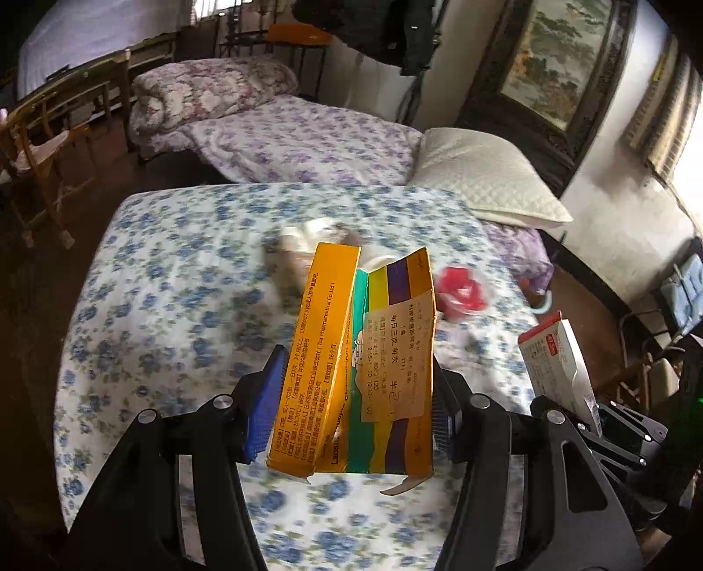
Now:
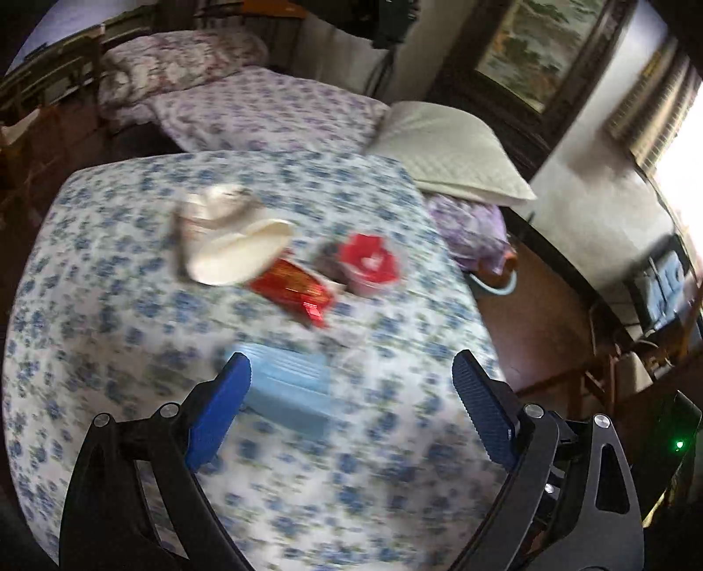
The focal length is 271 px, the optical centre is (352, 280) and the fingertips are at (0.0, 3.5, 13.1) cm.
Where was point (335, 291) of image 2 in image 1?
[436, 319]
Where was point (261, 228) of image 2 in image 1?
[375, 263]
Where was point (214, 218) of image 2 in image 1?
[315, 251]
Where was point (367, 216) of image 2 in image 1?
[444, 248]
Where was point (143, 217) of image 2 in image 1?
[227, 247]
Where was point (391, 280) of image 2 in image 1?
[484, 307]
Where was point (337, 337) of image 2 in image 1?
[440, 360]
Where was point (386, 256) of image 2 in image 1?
[474, 286]
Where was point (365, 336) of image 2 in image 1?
[461, 358]
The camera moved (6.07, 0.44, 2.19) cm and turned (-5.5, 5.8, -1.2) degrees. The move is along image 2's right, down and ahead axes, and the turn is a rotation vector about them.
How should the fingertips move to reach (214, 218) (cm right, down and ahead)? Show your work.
In image 1: (315, 251)
Lens distortion: too large to triangulate
Depth by eye ≈ 19.5 cm
Right of the camera ≈ -11.1 cm
Down from the camera ≈ -5.0 cm
From the fingertips = (right, down, depth) - fingertips = (-11.1, -5.0, 19.5) - (0.0, 3.5, 13.1) = (-11.1, -8.5, 6.4) cm
Is that point where the fingertips would close? no
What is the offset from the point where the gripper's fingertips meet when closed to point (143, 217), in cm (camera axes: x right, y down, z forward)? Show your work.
In image 1: (227, 247)
Lens distortion: too large to triangulate
Depth by eye ≈ 19.9 cm
Right of the camera ≈ -20.1 cm
Down from the camera ≈ -6.1 cm
From the fingertips = (right, down, depth) - fingertips = (-20.1, -6.1, 19.9) - (0.0, 3.5, 13.1) = (-20.1, -9.6, 6.8) cm
Is that point where the fingertips would close? no
